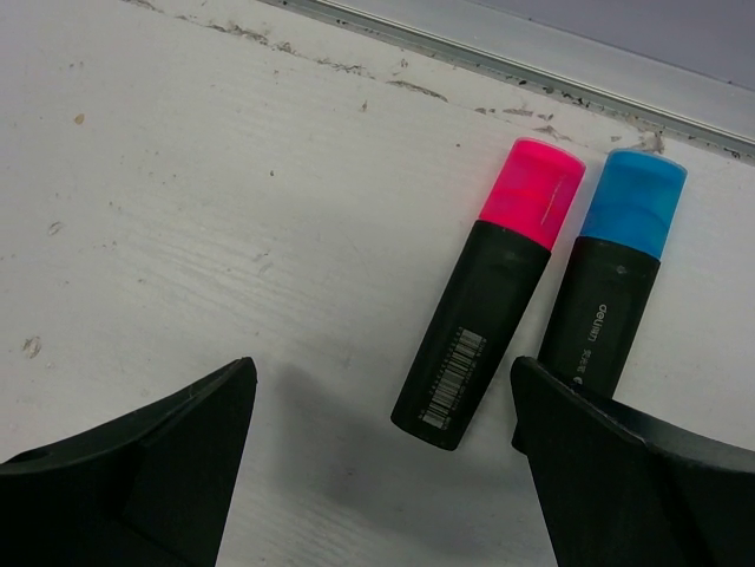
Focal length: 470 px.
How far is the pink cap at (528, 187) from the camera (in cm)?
15.5
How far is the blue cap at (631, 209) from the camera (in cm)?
15.7
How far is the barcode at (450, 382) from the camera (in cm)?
14.9
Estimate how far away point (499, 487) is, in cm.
15.6
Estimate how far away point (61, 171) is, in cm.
18.1
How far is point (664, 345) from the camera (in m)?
0.16
